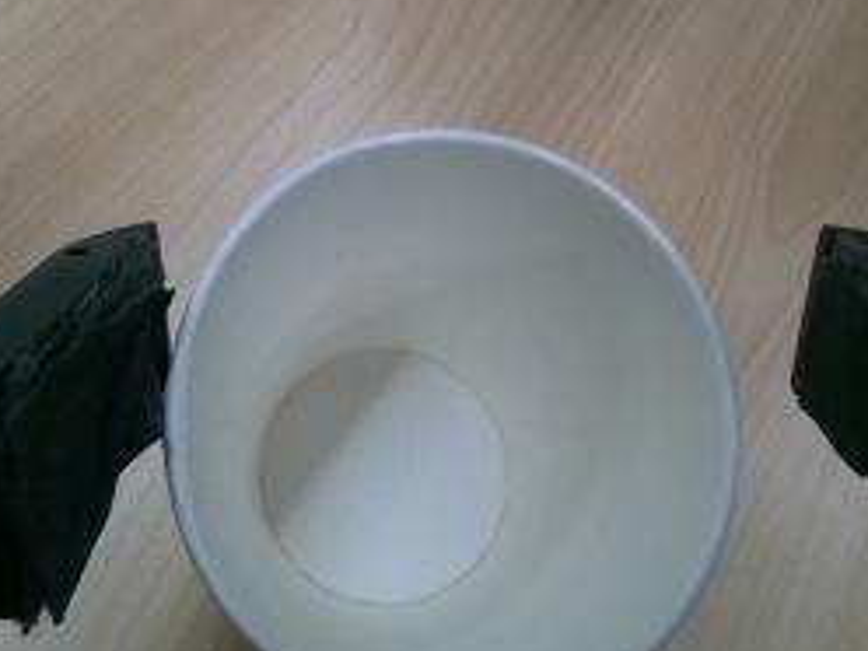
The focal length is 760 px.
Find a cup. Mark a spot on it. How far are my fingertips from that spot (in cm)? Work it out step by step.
Where the fingertips would meet: at (470, 303), depth ≈ 11.4 cm
Cup: at (453, 435), depth ≈ 13.4 cm
Ahead = object depth − fingertip depth = 13.4 − 11.4 = 2.0 cm
Right of the fingertips ≈ -0.1 cm
Down from the fingertips ≈ 2.5 cm
Straight-line distance = √(ahead² + right² + down²) = √(2.0² + (-0.1)² + 2.5²) = 3.2 cm
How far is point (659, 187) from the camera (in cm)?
20.5
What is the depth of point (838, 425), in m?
0.089
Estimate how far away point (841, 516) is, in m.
0.176
